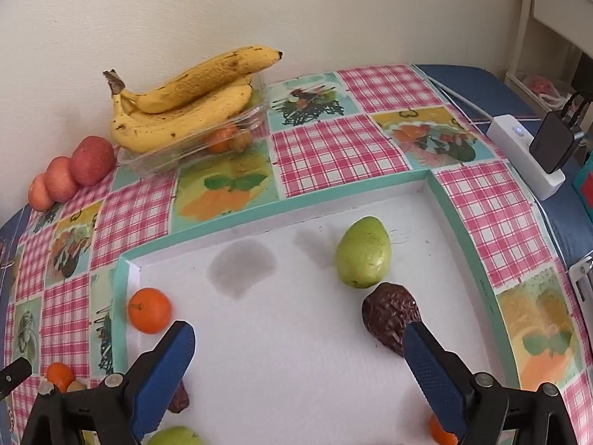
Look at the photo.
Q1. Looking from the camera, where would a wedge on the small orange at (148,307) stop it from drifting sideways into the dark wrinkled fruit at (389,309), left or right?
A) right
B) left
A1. A

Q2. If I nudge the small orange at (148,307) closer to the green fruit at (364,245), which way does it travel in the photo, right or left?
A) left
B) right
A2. B

